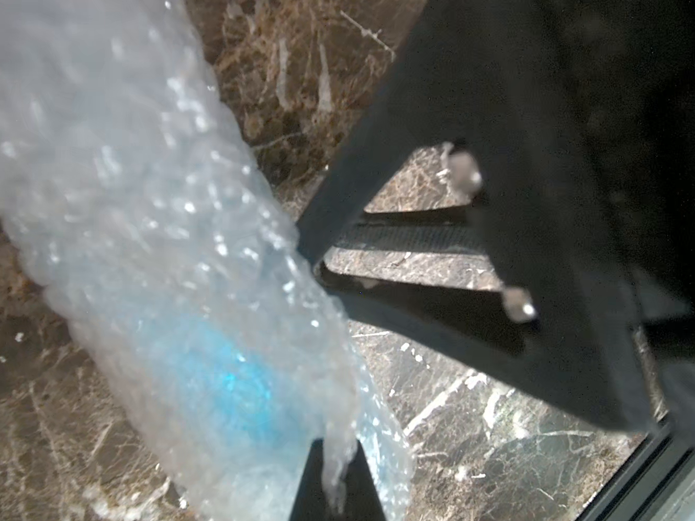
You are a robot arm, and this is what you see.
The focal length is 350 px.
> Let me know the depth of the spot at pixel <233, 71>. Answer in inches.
5.1
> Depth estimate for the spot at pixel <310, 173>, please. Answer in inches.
5.7
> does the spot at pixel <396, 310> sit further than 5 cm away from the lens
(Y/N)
Y
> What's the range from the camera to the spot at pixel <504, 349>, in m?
0.063
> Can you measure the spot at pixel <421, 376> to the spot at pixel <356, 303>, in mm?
110
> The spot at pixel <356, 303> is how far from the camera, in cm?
8.7
